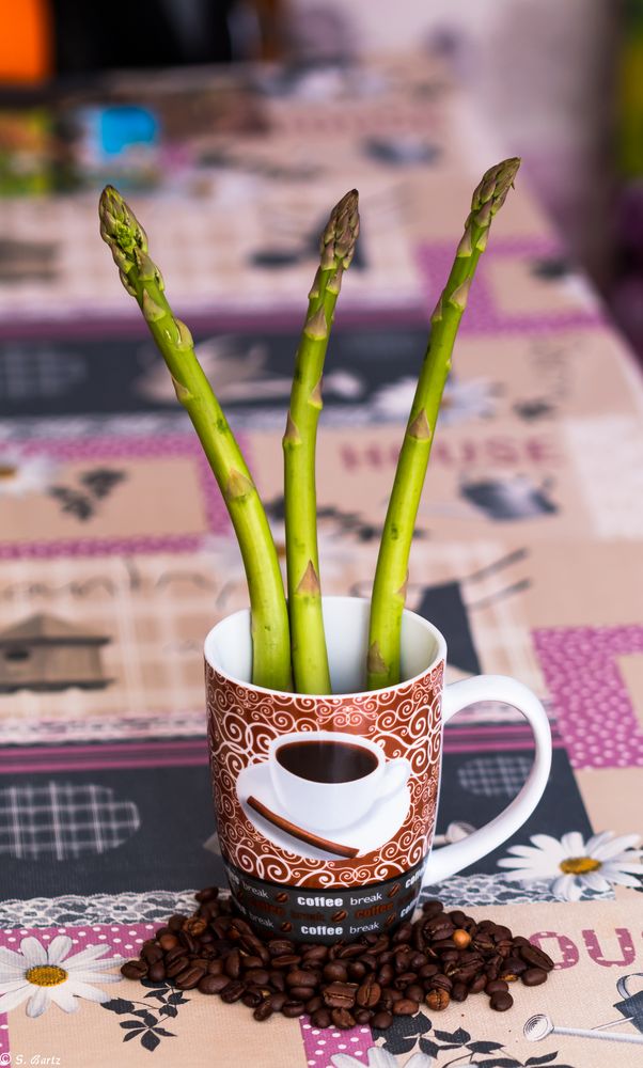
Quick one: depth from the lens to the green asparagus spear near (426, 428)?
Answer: 0.699 m.
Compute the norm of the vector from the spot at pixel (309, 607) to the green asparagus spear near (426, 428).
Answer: 0.074 m.
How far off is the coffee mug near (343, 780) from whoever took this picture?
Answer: 0.697 m.
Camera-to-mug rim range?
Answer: 0.686 m.
